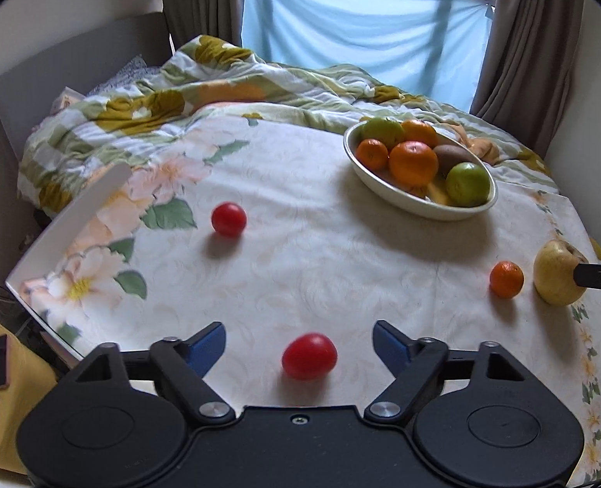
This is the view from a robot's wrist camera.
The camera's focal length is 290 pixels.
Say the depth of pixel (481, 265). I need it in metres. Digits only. 0.243
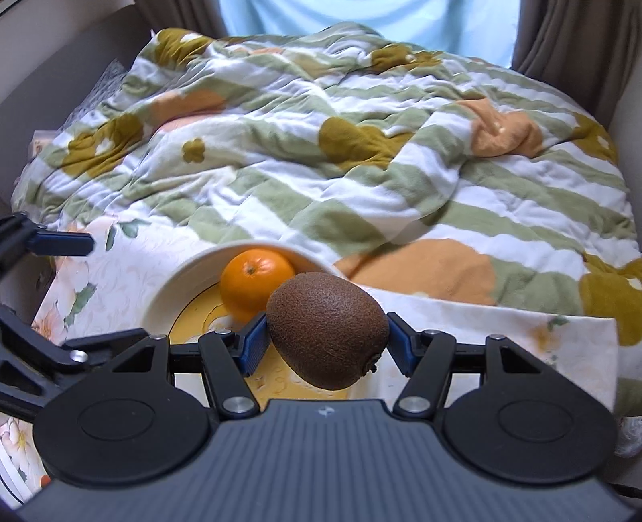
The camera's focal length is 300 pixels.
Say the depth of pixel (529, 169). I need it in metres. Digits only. 0.512
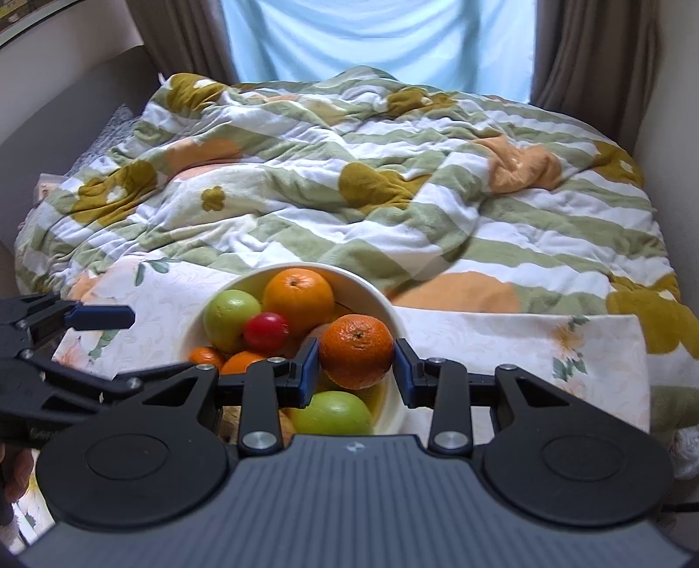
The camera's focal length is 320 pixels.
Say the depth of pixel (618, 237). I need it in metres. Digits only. 0.495
